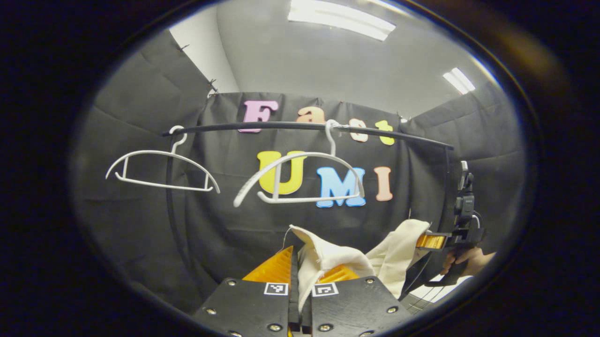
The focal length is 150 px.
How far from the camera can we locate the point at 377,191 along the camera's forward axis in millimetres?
1036

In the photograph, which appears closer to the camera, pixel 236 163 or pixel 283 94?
pixel 236 163

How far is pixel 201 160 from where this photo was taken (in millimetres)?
905

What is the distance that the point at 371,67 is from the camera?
1.522 meters

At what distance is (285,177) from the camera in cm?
99.7

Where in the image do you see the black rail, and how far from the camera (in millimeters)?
(300, 126), 341 millimeters

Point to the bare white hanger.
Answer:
[300, 180]

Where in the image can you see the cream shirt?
(328,257)

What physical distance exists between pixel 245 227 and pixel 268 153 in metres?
0.585

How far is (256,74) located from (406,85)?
8.119 ft

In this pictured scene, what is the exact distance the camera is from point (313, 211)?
3.060 feet

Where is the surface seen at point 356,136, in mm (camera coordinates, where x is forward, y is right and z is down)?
(1131, 463, -318)

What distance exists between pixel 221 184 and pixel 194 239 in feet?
1.576

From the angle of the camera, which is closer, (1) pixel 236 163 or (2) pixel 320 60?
(1) pixel 236 163

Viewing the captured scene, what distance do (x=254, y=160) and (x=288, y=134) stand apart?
1.087 ft

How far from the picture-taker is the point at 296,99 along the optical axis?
1.191m

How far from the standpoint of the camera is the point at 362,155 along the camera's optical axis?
3.619 feet

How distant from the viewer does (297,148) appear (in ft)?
3.488

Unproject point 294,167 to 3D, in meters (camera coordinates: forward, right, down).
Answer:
(1.016, -0.032, -0.026)

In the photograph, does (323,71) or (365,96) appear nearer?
(323,71)
